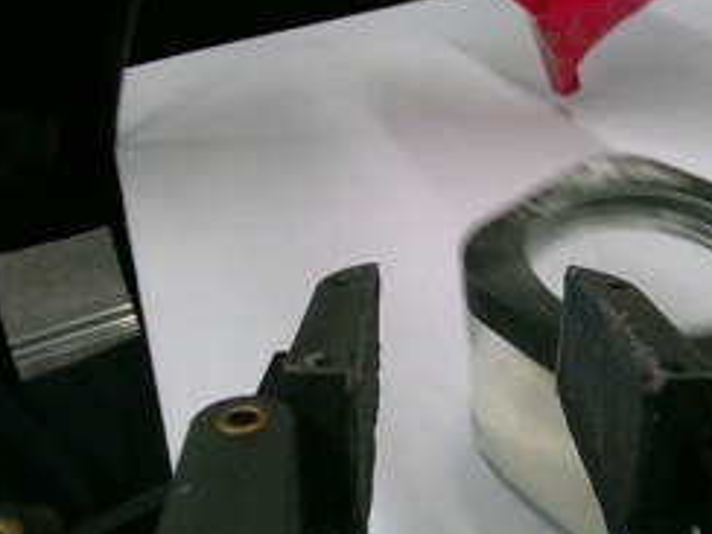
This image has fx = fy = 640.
Q1. Looking at this photo, what's the depth of the spot at <226, 328>?
[A] 479 mm
[B] 269 mm
A1. B

Q2. which is deeper the spot at <509, 500> or the spot at <170, 199>
[A] the spot at <170, 199>
[B] the spot at <509, 500>
A2. A

Q3. What is the range offset of the spot at <83, 351> behind the spot at <660, 51>?
[A] 654 mm
[B] 467 mm
[C] 917 mm
A3. C

